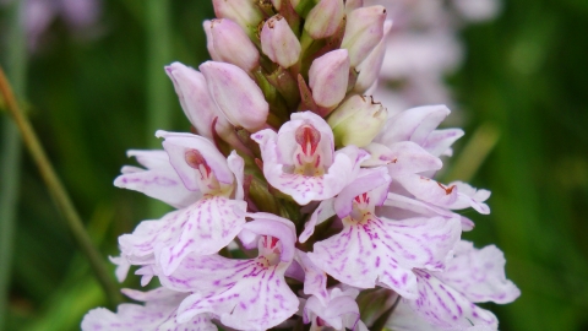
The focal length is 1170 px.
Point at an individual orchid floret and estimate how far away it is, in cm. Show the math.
Position in the image: (382, 240)
Opposite edges: (315, 243), (448, 253)
Span in the image = √((448 - 315)² + (253 - 243)²) = 133 px
Actual span ≈ 1.2 cm
Distance = focal length · actual span / span in the image = 1170 · 1.2 / 133 = 10.6 cm
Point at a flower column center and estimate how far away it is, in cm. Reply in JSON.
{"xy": [308, 152], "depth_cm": 11.0}
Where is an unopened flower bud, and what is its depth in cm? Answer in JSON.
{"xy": [194, 97], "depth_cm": 11.4}
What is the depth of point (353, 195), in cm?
10.6
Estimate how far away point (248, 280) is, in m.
0.11
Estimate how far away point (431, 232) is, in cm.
10.5
